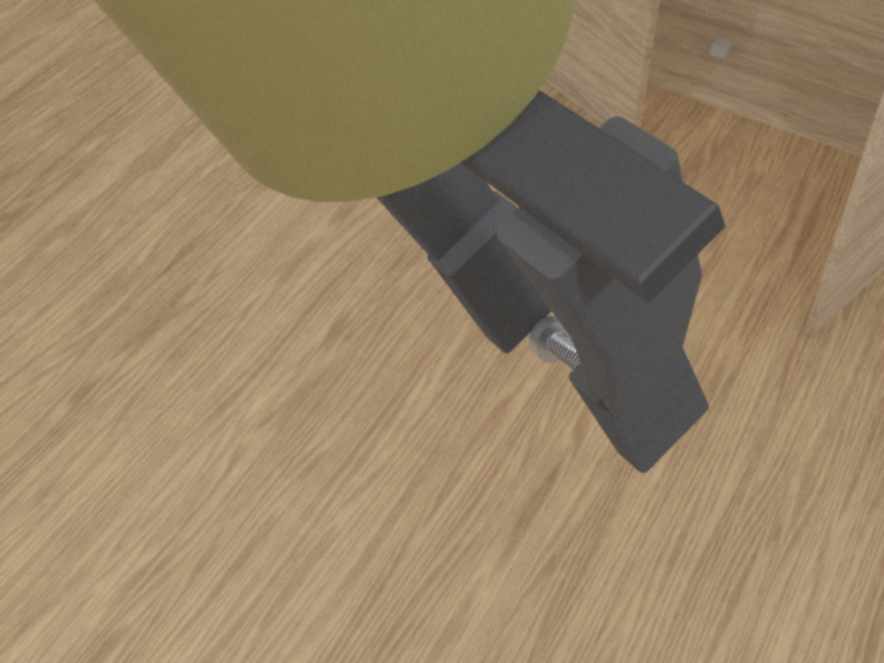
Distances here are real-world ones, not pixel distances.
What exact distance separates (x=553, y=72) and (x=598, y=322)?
1802 millimetres

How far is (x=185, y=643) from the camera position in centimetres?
122.9

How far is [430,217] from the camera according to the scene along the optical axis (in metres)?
0.251

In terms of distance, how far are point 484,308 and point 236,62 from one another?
13.4 cm

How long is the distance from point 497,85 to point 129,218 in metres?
1.624

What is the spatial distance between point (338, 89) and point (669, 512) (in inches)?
49.41

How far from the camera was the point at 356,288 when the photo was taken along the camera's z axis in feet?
5.255

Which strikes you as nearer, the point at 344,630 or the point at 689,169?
the point at 344,630

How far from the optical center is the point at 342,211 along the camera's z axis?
1716 millimetres

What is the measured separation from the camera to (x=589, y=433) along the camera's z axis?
142.5 centimetres

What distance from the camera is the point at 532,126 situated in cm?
16.1

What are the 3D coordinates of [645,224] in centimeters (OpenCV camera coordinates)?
(2.6, -1.4, 14.6)

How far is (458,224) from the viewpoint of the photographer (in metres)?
0.255

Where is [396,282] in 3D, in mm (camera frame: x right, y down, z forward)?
(-64, -68, 1610)

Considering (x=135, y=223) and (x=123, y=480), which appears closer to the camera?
(x=123, y=480)

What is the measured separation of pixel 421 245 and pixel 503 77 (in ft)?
0.339

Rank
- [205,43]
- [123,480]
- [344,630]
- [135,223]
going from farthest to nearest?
[135,223] → [123,480] → [344,630] → [205,43]

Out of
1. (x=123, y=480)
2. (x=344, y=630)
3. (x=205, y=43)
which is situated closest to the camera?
(x=205, y=43)

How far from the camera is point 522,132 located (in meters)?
0.161

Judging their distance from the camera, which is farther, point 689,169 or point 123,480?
point 689,169

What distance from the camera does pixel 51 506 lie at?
135.1 centimetres

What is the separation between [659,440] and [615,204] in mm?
112

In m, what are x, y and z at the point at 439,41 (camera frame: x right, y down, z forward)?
(0.000, -0.037, 0.145)
